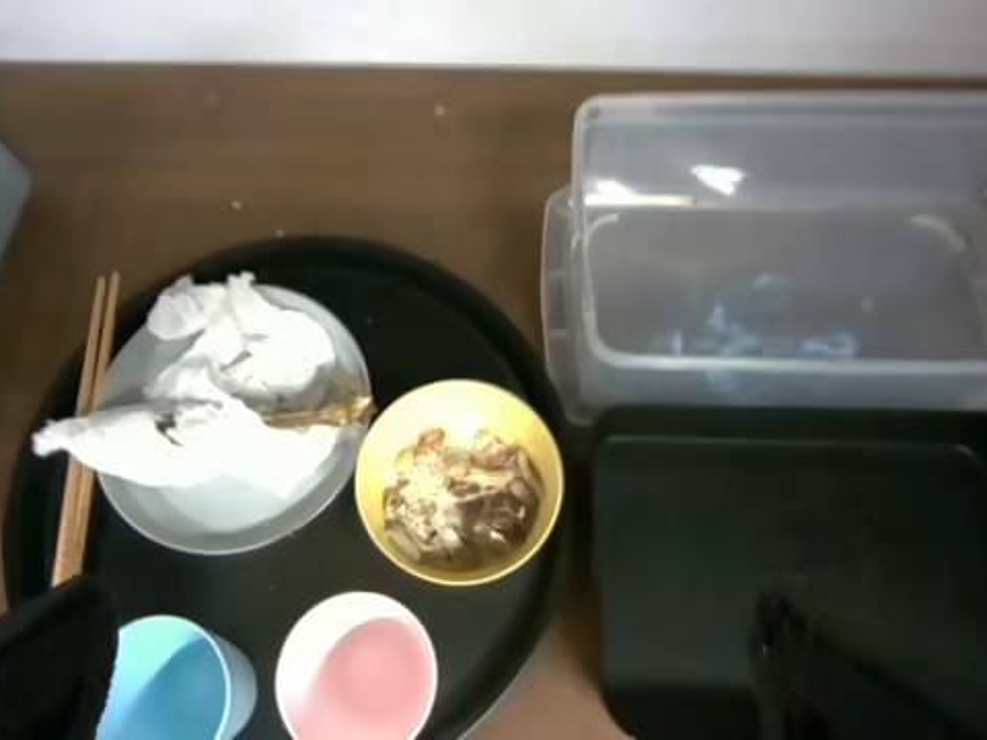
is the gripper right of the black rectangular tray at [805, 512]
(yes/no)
no
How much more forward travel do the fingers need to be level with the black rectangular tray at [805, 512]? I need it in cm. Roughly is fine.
27 cm
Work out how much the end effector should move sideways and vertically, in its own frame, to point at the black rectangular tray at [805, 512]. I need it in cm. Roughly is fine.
right by 23 cm / down by 18 cm
